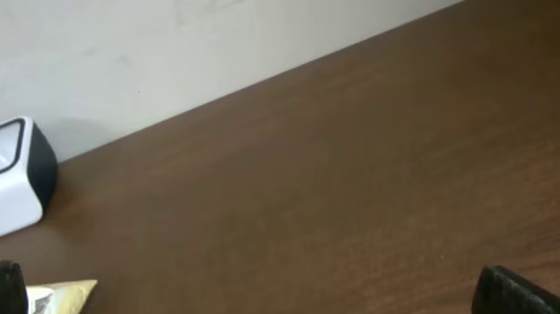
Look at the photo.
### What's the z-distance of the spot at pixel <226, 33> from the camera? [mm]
It's 596 millimetres away.

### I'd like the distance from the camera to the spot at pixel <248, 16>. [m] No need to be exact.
The camera is 0.59 metres from the spot at pixel <248, 16>.

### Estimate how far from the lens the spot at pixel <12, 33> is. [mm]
Around 535 millimetres.

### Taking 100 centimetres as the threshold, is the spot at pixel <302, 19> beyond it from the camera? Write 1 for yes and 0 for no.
0

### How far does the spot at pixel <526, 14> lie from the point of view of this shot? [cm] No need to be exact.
That's 55 centimetres.

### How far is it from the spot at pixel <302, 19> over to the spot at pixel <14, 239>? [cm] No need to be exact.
approx 44 centimetres

